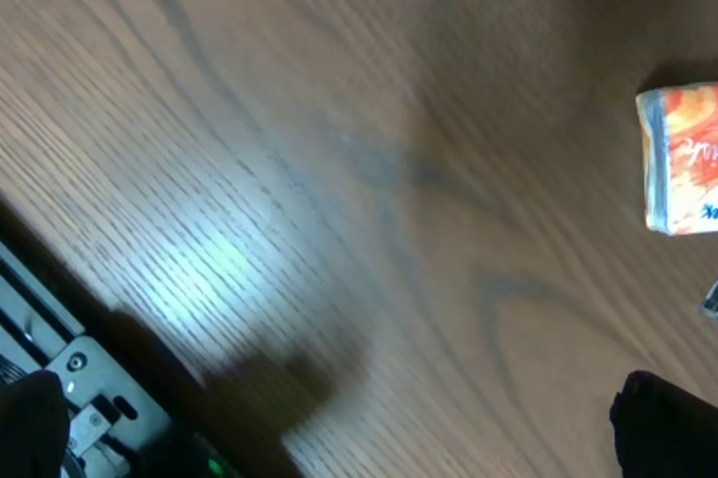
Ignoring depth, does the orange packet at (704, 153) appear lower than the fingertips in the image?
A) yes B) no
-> B) no
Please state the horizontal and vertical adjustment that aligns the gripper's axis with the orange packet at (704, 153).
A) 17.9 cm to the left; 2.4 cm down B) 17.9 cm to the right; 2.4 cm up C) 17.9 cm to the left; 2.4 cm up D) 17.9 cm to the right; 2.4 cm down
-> D) 17.9 cm to the right; 2.4 cm down
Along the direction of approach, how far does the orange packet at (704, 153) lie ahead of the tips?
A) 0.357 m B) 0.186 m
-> B) 0.186 m
